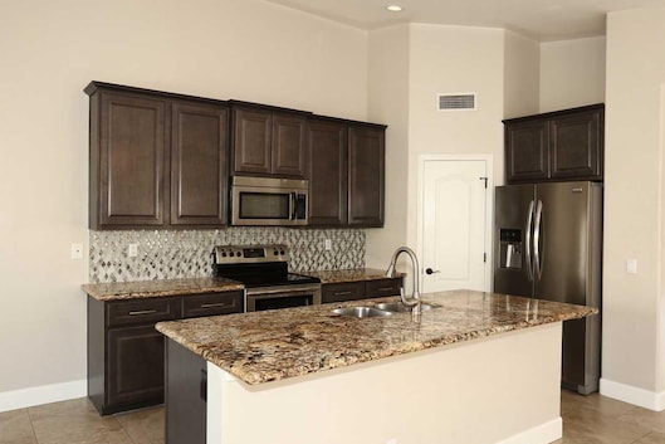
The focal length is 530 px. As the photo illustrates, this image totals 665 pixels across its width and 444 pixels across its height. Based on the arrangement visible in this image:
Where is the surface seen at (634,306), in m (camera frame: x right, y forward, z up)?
(2.48, 4.43, -0.69)

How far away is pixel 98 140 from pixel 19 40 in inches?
36.9

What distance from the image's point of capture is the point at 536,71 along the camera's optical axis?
19.2 feet

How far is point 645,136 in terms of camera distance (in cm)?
436

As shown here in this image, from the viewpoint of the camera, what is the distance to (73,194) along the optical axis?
414cm

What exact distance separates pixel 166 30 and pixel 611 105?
3.83 metres

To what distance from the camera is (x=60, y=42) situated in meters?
4.06

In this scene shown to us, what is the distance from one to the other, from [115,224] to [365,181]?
8.36 ft

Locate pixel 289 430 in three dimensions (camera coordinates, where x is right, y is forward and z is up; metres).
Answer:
(-0.19, 2.29, -0.90)

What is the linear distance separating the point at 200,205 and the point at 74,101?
125 cm

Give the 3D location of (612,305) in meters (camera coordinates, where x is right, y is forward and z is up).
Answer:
(2.37, 4.56, -0.70)

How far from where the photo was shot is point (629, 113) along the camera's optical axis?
447 centimetres

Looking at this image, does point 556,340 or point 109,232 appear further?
point 109,232

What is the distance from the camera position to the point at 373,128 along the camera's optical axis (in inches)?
220

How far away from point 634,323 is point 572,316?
159 cm

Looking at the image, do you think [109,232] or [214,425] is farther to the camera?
[109,232]

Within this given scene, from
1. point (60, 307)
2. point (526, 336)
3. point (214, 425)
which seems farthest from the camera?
point (60, 307)

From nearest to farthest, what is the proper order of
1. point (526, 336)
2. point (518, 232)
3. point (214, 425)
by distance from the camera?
point (214, 425) → point (526, 336) → point (518, 232)

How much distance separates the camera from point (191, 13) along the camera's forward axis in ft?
15.3

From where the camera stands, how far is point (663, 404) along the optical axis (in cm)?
429

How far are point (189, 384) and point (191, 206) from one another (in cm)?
214

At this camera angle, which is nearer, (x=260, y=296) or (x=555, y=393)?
(x=555, y=393)

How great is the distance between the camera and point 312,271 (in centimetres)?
546
